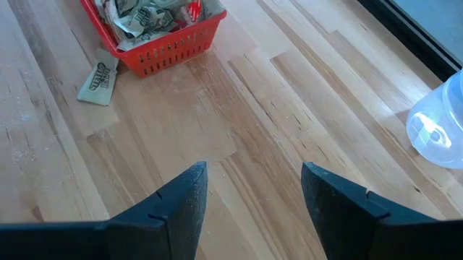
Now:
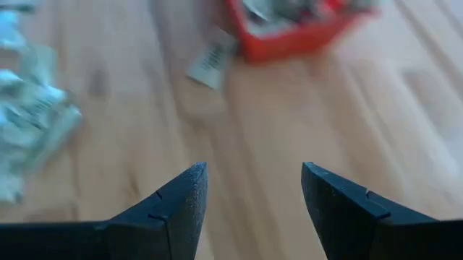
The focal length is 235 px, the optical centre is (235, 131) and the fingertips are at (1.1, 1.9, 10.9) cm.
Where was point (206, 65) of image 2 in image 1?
[95, 86]
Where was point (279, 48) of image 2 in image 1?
[159, 58]
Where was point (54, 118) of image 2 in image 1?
out of view
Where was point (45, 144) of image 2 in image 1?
out of view
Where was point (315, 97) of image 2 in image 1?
[201, 94]
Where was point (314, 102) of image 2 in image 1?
[201, 99]
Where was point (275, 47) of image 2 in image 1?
[155, 58]
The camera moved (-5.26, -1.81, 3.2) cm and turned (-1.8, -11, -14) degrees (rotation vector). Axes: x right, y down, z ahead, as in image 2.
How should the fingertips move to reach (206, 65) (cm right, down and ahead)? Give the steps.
Match in image 1: (95, 86)
Lens distortion: small
Corrected for the turn = (95, 86) rotated by (1.8, 11, 14) degrees = (163, 57)
Disparity in x = 163 − 206 = -43 px
Pixels from centre = 163 − 235 = -72 px
Depth = (focal length × move right − pixels from centre × move ahead) / disparity = (235 × (-5.26) − (-72) × 3.2) / (-43) = (-1236.1 − (-230.4)) / (-43) = -1005.7 / (-43) = 23.4 cm
Right of the camera = (x − centre x) × depth / focal length = (206 − 235) × 23.4 / 235 = -2.9 cm
Down from the camera = (y − centre y) × depth / focal length = (65 − 131) × 23.4 / 235 = -6.6 cm
Offset = (right, down, depth) − fingertips = (-2.9, -6.6, 23.4) − (1.1, 1.9, 10.9) = (-4.0, -8.5, 12.5) cm
Between the fingers? no
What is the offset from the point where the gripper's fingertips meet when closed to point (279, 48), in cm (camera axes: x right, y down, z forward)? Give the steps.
Match in image 1: (159, 58)
Lens distortion: small
Corrected for the turn = (159, 58) rotated by (1.8, 11, 14) degrees = (225, 42)
Disparity in x = 225 − 279 = -54 px
Pixels from centre = 225 − 235 = -10 px
Depth = (focal length × move right − pixels from centre × move ahead) / disparity = (235 × (-5.26) − (-10) × 3.2) / (-54) = (-1236.1 − (-32)) / (-54) = -1204.1 / (-54) = 22.3 cm
Right of the camera = (x − centre x) × depth / focal length = (279 − 235) × 22.3 / 235 = 4.2 cm
Down from the camera = (y − centre y) × depth / focal length = (48 − 131) × 22.3 / 235 = -7.9 cm
Offset = (right, down, depth) − fingertips = (4.2, -7.9, 22.3) − (1.1, 1.9, 10.9) = (3.1, -9.8, 11.4) cm
Between the fingers? no
